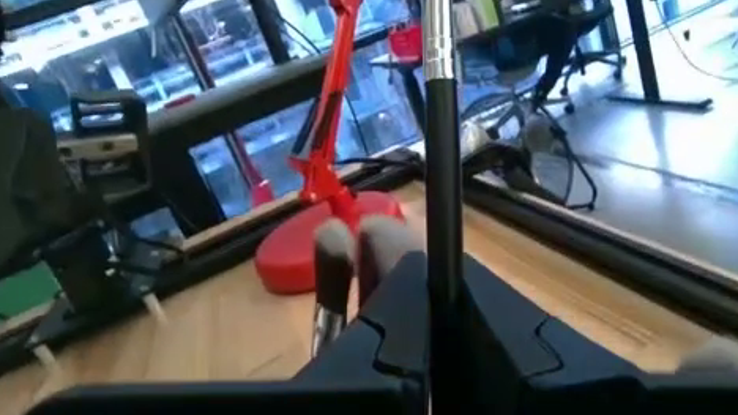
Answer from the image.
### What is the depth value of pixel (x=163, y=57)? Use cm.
approx. 304.6 cm

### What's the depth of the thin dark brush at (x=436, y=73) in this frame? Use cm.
approx. 9.2 cm

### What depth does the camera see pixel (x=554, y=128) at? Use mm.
approx. 2017 mm

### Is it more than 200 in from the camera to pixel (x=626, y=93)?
no

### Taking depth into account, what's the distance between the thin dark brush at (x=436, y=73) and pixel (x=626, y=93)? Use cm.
approx. 332.9 cm

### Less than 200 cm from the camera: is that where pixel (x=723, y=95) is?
no

